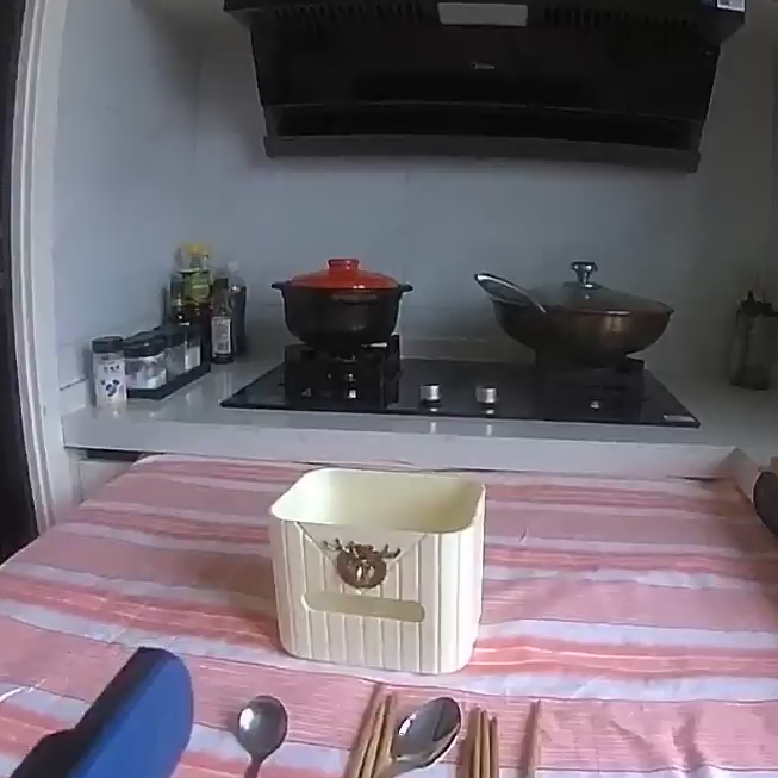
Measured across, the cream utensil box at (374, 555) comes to 6 inches.
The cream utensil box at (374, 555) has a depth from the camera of 21 inches.
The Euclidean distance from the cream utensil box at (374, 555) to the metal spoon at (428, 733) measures 5 inches.
